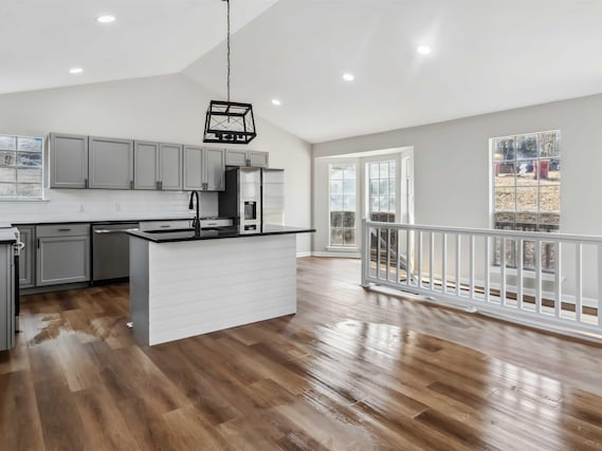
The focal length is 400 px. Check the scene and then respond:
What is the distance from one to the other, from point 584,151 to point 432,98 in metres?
1.95

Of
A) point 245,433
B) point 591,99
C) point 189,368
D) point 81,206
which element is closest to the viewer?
point 245,433

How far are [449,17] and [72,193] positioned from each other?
5.35 meters

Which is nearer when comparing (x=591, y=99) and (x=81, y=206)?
(x=591, y=99)

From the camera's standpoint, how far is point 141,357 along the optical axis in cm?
305

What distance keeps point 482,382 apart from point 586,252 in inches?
119

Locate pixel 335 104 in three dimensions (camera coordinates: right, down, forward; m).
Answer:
(0.57, -1.96, 6.35)

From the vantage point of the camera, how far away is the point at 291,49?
5088mm

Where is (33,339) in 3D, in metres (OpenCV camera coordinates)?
(-2.30, 0.98, 3.47)

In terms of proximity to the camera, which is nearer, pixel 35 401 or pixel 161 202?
pixel 35 401

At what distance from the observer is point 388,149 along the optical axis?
6.92m

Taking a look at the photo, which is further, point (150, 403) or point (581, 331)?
point (581, 331)

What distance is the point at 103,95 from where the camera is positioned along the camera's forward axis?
597 cm

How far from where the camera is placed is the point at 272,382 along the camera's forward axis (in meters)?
2.60

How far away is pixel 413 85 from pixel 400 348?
3548 millimetres

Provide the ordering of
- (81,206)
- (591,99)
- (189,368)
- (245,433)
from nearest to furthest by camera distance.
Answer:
(245,433) < (189,368) < (591,99) < (81,206)

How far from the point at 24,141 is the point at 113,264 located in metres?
2.06

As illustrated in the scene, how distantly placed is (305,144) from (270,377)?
6.46 meters

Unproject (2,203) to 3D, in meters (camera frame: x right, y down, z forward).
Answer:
(-3.91, -0.29, 5.30)

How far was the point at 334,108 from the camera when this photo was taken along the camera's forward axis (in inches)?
256

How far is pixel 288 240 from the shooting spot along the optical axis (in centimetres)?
416

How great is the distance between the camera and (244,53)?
5452 mm

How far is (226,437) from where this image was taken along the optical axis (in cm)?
200
